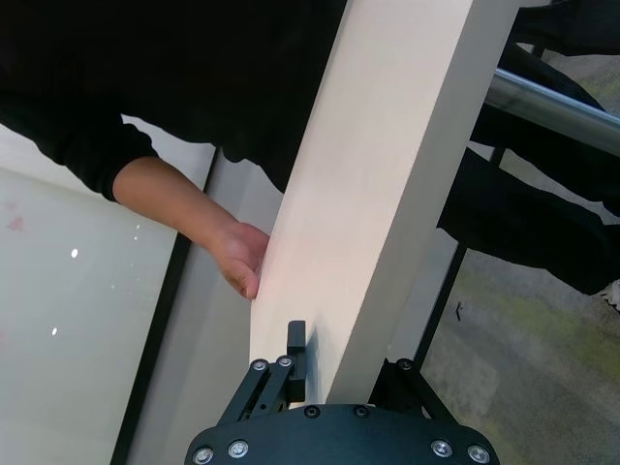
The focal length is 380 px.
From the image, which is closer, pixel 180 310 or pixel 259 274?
pixel 259 274

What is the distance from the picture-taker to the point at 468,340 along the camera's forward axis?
1268 millimetres

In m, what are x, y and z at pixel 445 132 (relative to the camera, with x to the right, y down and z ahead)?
(0.044, -0.033, 0.118)

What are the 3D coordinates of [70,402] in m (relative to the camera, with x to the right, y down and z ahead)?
(-0.864, 0.610, 1.382)

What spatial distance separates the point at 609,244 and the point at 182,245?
3.834 feet

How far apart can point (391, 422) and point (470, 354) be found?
4.225ft

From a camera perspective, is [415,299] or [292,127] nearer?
[292,127]

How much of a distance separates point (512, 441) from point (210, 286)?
1.023 m

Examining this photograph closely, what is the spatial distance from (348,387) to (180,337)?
1.380 metres

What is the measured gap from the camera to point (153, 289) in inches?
52.84

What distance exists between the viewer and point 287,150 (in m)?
0.600

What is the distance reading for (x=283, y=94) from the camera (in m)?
0.543

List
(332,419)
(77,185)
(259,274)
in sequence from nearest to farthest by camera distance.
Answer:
1. (332,419)
2. (259,274)
3. (77,185)

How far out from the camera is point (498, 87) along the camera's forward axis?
30.1cm

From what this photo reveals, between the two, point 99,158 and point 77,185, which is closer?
point 99,158

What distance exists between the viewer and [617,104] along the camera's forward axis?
3.213ft

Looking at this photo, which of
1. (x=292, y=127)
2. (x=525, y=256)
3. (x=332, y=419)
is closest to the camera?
(x=332, y=419)

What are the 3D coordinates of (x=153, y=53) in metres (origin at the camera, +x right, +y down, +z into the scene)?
(-0.199, -0.240, 0.495)

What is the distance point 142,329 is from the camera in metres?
1.365

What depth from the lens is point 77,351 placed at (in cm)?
135.0

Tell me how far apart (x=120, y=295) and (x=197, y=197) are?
0.962 meters

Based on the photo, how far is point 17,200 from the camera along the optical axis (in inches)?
48.65

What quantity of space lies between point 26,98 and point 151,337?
102.7 cm
